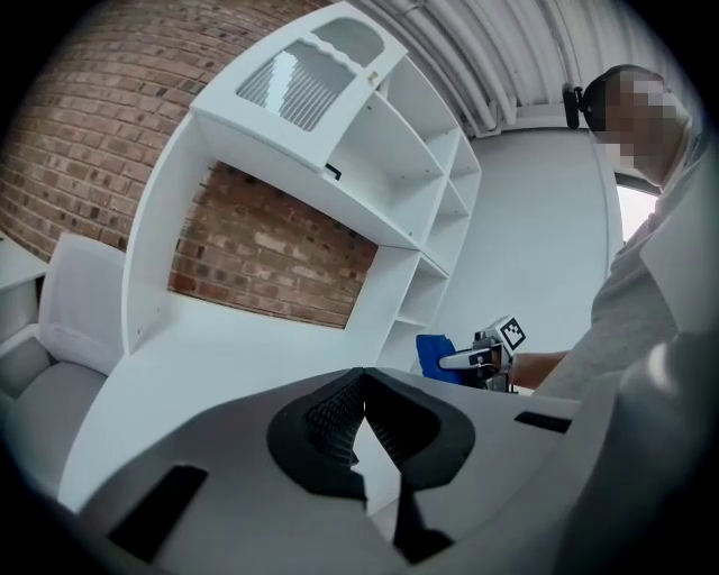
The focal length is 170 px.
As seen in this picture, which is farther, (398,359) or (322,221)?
(398,359)

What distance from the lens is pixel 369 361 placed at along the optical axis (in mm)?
604

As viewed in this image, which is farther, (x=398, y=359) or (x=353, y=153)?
(x=398, y=359)

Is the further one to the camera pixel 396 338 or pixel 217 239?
pixel 396 338

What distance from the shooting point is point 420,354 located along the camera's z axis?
31.7 centimetres

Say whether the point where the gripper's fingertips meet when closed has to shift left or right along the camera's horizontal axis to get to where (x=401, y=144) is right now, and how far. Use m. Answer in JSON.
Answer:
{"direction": "right", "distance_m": 0.131}

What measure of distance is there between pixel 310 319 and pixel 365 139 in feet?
2.528

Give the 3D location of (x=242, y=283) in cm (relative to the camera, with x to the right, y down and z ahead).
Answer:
(-43.0, -1.4, 53.9)

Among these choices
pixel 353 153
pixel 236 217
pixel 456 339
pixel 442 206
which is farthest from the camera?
pixel 456 339

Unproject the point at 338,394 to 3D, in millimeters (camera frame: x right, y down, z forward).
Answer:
(-11, 54, 76)

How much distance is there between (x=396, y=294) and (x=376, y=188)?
1.503 feet

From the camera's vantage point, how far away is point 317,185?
370mm

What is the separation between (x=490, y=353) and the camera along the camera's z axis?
0.874 ft

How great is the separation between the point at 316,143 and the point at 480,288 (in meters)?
1.035

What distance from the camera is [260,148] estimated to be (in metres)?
0.258

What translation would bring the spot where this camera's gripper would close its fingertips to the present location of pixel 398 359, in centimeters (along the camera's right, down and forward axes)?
(17.4, 30.7, 68.4)

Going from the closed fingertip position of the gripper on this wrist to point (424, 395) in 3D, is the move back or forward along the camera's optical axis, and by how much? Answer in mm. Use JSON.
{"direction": "back", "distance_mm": 40}

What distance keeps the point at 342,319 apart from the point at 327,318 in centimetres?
8.4

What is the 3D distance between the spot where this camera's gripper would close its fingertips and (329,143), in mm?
399

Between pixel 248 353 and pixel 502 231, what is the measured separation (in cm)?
137.7

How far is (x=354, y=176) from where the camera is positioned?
59.1cm

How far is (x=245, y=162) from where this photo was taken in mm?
331

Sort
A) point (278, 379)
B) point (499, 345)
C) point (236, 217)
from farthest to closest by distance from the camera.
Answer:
1. point (236, 217)
2. point (278, 379)
3. point (499, 345)

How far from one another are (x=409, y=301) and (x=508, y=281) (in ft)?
1.911

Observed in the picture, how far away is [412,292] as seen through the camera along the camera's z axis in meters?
0.852

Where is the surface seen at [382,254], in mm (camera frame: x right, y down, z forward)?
(89, -140, 706)

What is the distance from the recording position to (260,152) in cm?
27.0
